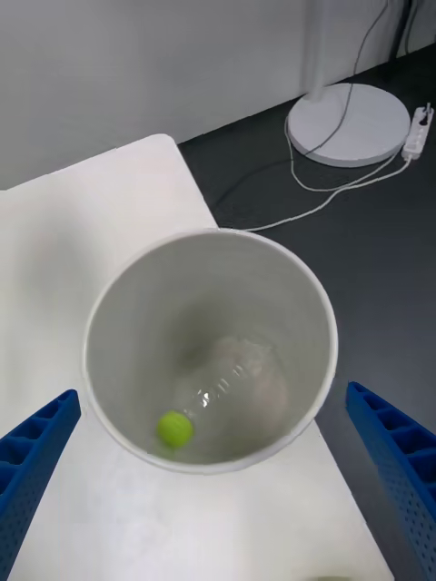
<question>What's the 3D distance the spot at (286, 101) to the spot at (294, 283) (m)? Answer in a sentence.</question>
<answer>The real-world distance between the spot at (286, 101) and the spot at (294, 283) is approximately 1.875 m.</answer>
<question>What's the straight distance from the spot at (306, 389) over to the spot at (284, 397) (m)? Answer in a sentence.</question>
<answer>The actual distance between the spot at (306, 389) and the spot at (284, 397) is close to 0.150 m.</answer>
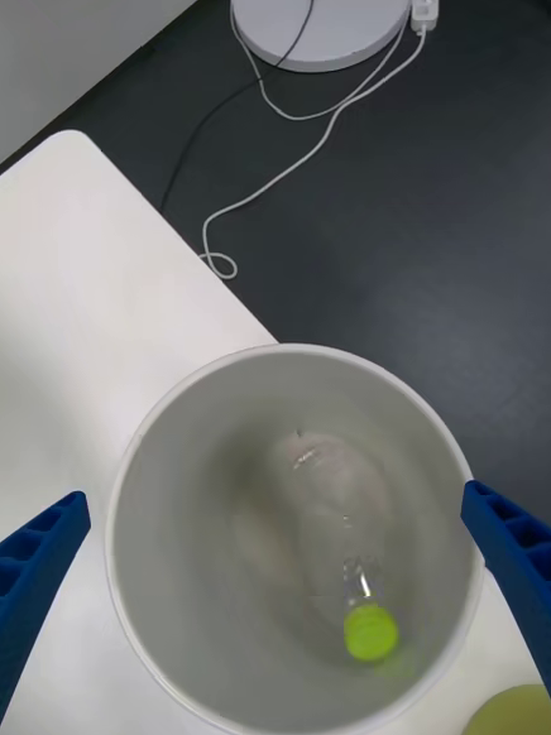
<question>What's the 3D distance the spot at (20, 187) to the spot at (53, 651) (m)? Answer in a sentence.</question>
<answer>The real-world distance between the spot at (20, 187) and the spot at (53, 651) is approximately 0.545 m.</answer>
<question>What's the straight distance from the spot at (417, 59) over to the spot at (253, 102) (m)? Answer in a sentence.</question>
<answer>The actual distance between the spot at (417, 59) and the spot at (253, 102) is close to 0.515 m.</answer>
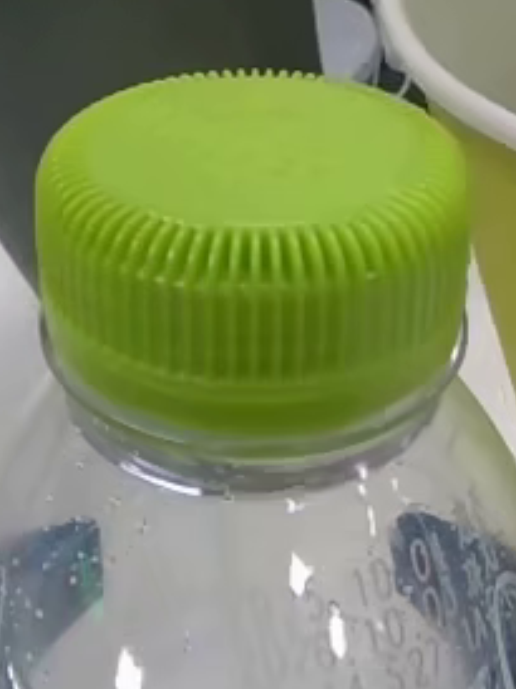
<question>What's the 3D distance the spot at (26, 179) to the spot at (471, 106) (m)? Answer in a sentence.</question>
<answer>The real-world distance between the spot at (26, 179) and the spot at (471, 106) is approximately 0.243 m.</answer>
<question>What's the straight distance from the spot at (8, 295) over to the spot at (187, 21) (m)? Answer in a sentence.</question>
<answer>The actual distance between the spot at (8, 295) and the spot at (187, 21) is close to 0.270 m.</answer>
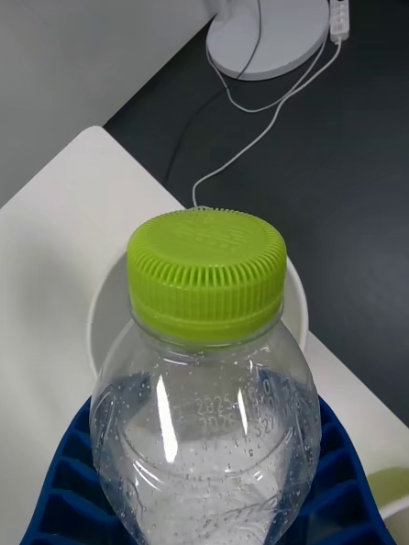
<question>What's the 3D distance the spot at (56, 106) to the spot at (38, 481) (m)? Answer in a sentence.</question>
<answer>The real-world distance between the spot at (56, 106) and the spot at (38, 481) is approximately 1.490 m.</answer>
<question>What's the straight distance from the spot at (385, 448) over to the spot at (48, 304) (m)? Answer in a sentence.</question>
<answer>The actual distance between the spot at (385, 448) and the spot at (48, 304) is close to 0.577 m.</answer>
